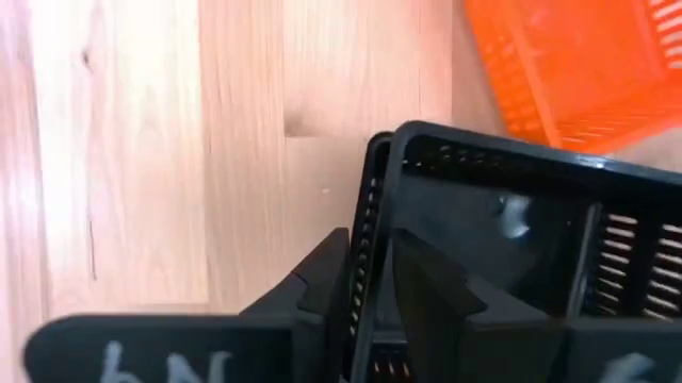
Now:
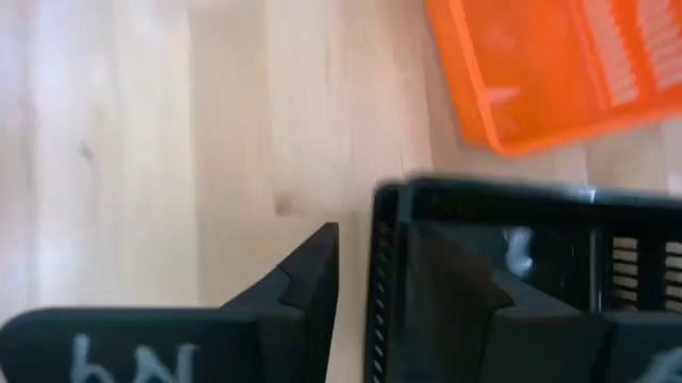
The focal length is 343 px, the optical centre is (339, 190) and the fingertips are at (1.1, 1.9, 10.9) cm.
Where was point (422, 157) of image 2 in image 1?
[441, 74]
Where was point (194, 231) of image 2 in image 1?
[201, 162]
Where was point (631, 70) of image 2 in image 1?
out of view
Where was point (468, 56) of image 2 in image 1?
out of view
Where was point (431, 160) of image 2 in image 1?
[449, 77]
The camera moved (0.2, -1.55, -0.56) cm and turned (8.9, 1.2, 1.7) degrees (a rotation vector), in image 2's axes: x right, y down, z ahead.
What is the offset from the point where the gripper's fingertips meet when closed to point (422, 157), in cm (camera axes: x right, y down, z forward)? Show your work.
In image 1: (441, 74)
Lens distortion: small
Without the rotation = (441, 74) rotated by (-8.9, -1.2, -1.7) degrees = (427, 129)
Disparity in y = 129 - 157 = -28 px
Pixels from centre = 129 - 190 = -61 px
Depth = (focal length * move down - pixels from centre * move ahead) / disparity = (343 * (-1.55) - (-61) * (-0.56)) / (-28) = (-531.65 - 34.16) / (-28) = -565.81 / (-28) = 20.2 cm
Right of the camera = (x - centre x) * depth / focal length = (422 - 339) * 20.2 / 343 = 4.9 cm
Down from the camera = (y - centre y) * depth / focal length = (157 - 190) * 20.2 / 343 = -1.9 cm
From the fingertips = (right, down, depth) - fingertips = (4.9, -1.9, 20.2) - (1.1, 1.9, 10.9) = (3.8, -3.8, 9.3) cm
Between the fingers? no
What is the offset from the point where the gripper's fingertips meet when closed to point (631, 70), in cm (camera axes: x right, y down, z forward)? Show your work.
In image 1: out of view, so can't triangulate
Depth: about 20.0 cm
Right of the camera: about 17.3 cm
Down from the camera: about -7.1 cm
From the fingertips = (right, down, depth) - fingertips = (17.3, -7.1, 20.0) - (1.1, 1.9, 10.9) = (16.2, -9.0, 9.1) cm
Between the fingers? no
